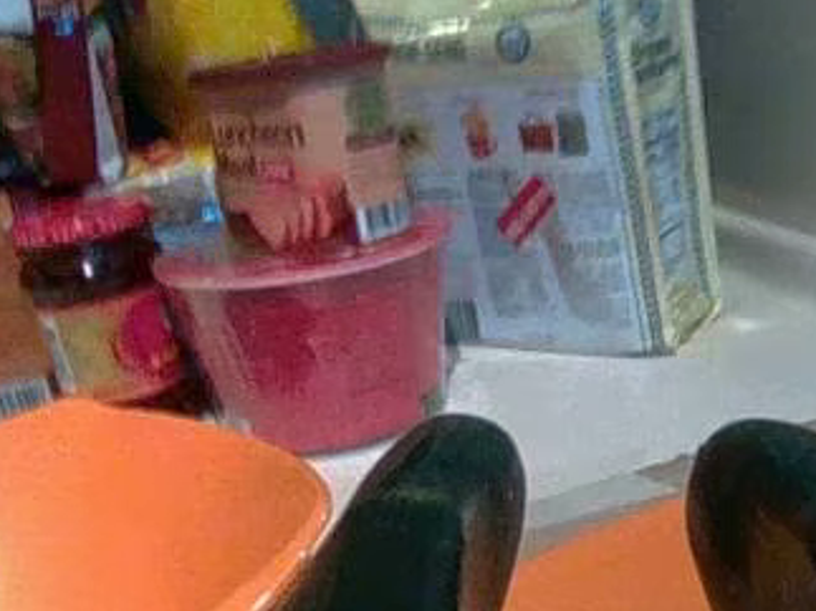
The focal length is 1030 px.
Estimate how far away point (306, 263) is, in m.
0.403
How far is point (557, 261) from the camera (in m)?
0.496
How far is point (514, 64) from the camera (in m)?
0.452
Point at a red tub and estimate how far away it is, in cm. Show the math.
Pixel: (319, 342)
Edges: (203, 361), (439, 321)
Size in pixels = sqrt((439 - 203)^2 + (361 - 321)^2) = 239 px
Real size ≈ 10.1 cm
Distance = focal length * real size / size in pixels = 1030 * 10.1 / 239 = 43.5 cm
